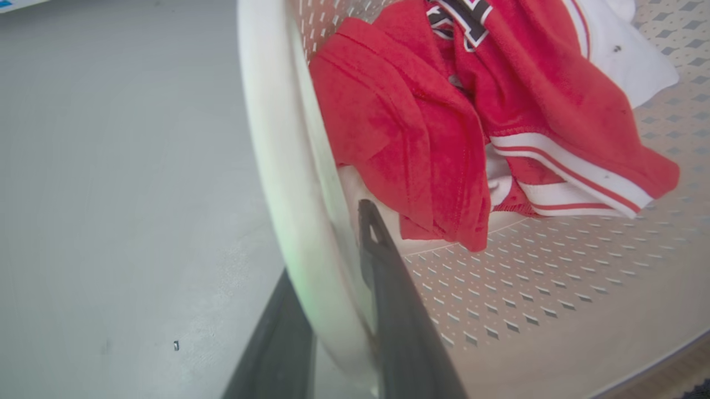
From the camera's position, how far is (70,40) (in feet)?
1.17

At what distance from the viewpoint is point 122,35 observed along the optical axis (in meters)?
0.36

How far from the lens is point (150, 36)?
0.37m
